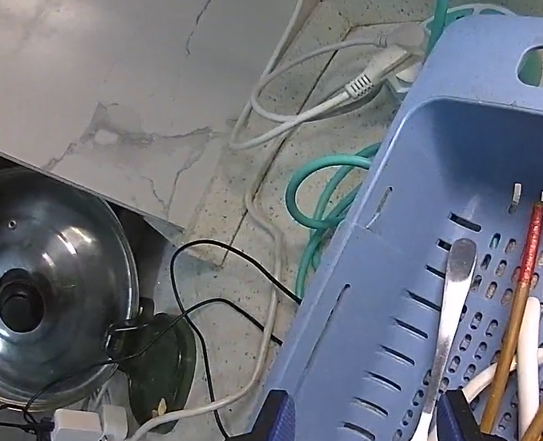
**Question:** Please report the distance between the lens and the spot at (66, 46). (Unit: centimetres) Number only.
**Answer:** 29.2

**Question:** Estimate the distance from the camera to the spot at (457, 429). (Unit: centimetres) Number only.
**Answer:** 8.4

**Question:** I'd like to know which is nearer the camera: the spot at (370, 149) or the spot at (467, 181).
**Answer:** spot at (467, 181)

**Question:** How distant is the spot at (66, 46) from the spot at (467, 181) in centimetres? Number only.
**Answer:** 31.7

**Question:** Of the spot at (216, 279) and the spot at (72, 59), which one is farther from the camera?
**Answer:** spot at (216, 279)

